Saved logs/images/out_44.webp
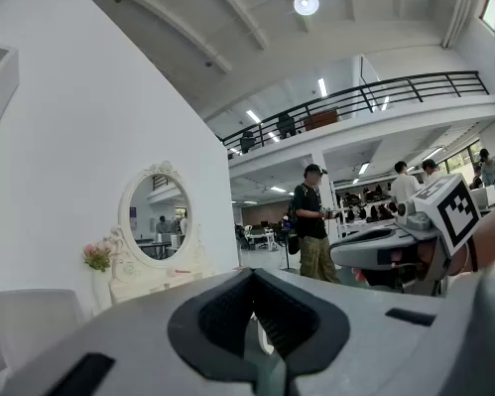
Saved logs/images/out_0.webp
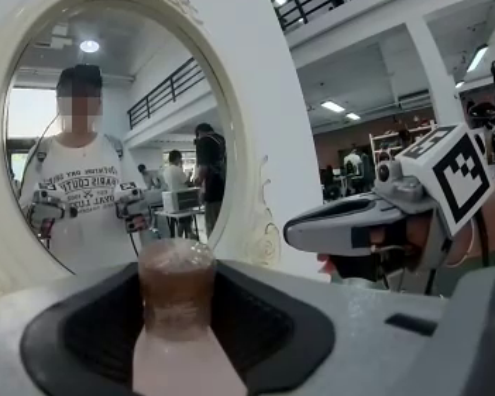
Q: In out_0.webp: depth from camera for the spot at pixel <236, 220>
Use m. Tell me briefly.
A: Estimated at 0.48 m.
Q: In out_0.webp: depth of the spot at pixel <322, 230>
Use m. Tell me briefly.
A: 0.20 m, roughly.
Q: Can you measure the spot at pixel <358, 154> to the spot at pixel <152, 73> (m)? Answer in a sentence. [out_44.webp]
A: I get 4.64 m.
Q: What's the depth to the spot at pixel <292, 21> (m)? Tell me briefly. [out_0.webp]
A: Approximately 2.59 m.
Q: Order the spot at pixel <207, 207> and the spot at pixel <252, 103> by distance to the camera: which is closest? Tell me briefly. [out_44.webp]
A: Going with the spot at pixel <207, 207>.
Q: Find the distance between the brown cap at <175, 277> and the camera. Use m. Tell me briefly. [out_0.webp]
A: Maybe 0.08 m.
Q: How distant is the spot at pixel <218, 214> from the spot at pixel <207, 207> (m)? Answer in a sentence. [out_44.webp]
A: It comes to 0.16 m.
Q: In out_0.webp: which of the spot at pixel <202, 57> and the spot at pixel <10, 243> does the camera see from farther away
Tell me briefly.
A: the spot at pixel <202, 57>
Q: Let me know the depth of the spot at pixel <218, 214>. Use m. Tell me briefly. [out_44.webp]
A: Somewhere near 1.43 m.
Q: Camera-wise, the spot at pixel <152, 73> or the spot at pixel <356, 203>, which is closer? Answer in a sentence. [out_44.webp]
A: That's the spot at pixel <152, 73>.
